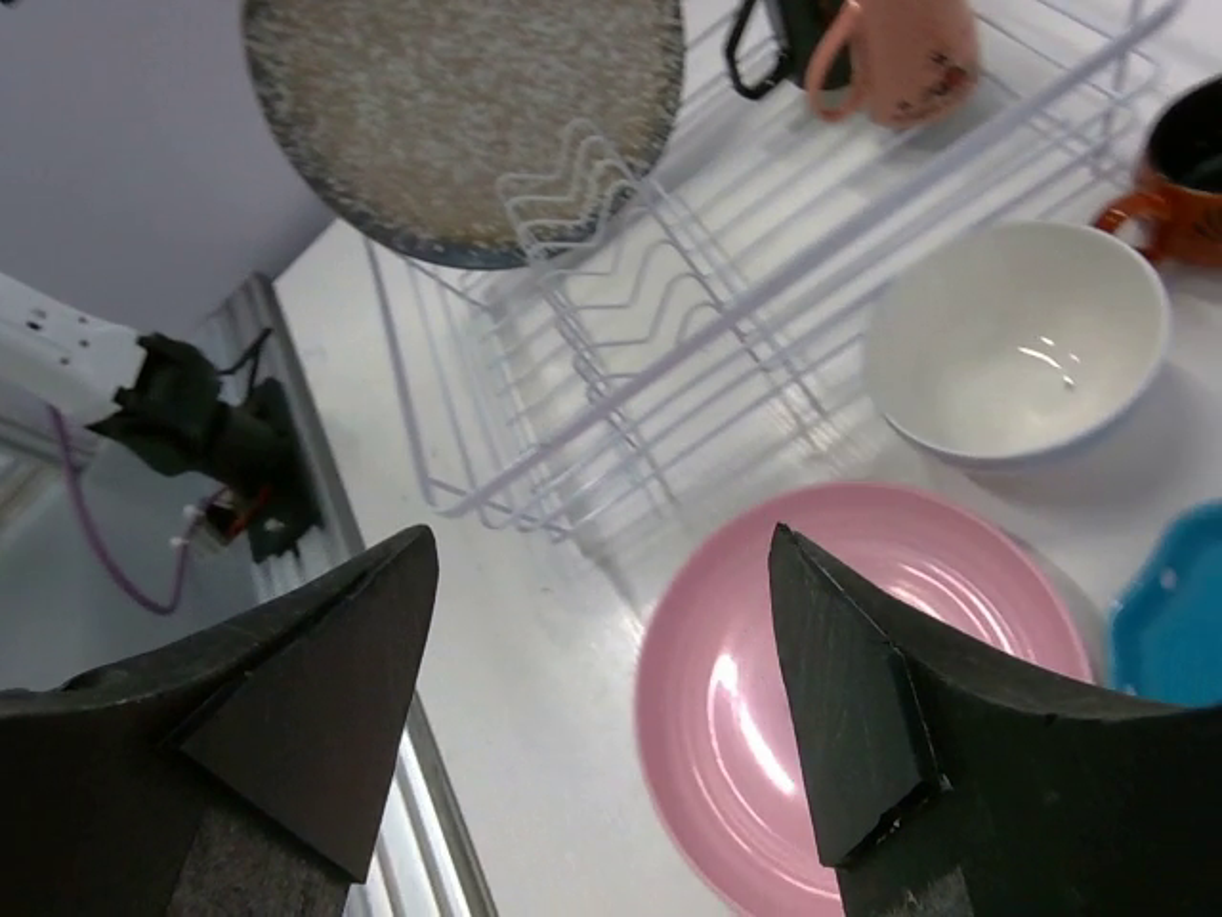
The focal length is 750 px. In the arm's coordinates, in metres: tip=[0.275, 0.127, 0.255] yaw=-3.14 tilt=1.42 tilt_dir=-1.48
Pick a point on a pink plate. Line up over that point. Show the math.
Pink plate: pixel (736, 660)
Going straight down, the gripper lands at: (879, 736)
Offset right in the picture ≈ -0.063 m
Offset up in the picture ≈ 0.040 m
Picture right, in the arm's axes = (cos(yaw), sin(yaw)) = (cos(-3.14), sin(-3.14)) = (-1.000, -0.002)
Picture up, in the arm's axes = (-sin(yaw), cos(yaw)) = (0.002, -1.000)
Move = offset right × picture right + offset up × picture up = -0.063 × (-1.000, -0.002) + 0.040 × (0.002, -1.000) = (0.063, -0.040) m
New position = tip + move = (0.275, 0.127) + (0.063, -0.040) = (0.338, 0.087) m
Length of the move = √(0.063² + (-0.040)²) = 0.075 m
Lined up before moving (within 0.02 m)? 0.075 ≥ 0.02, so no
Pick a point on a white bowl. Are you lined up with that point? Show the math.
White bowl: pixel (1012, 344)
Going straight down, the gripper lands at: (879, 736)
Offset right in the picture ≈ 0.096 m
Offset up in the picture ≈ 0.168 m
Picture right, in the arm's axes = (cos(yaw), sin(yaw)) = (cos(-3.14), sin(-3.14)) = (-1.000, -0.002)
Picture up, in the arm's axes = (-sin(yaw), cos(yaw)) = (0.002, -1.000)
Move = offset right × picture right + offset up × picture up = 0.096 × (-1.000, -0.002) + 0.168 × (0.002, -1.000) = (-0.096, -0.168) m
New position = tip + move = (0.275, 0.127) + (-0.096, -0.168) = (0.179, -0.041) m
Length of the move = √((-0.096)² + (-0.168)²) = 0.193 m
Lined up (within 0.02 m)? 0.193 ≥ 0.02, so no
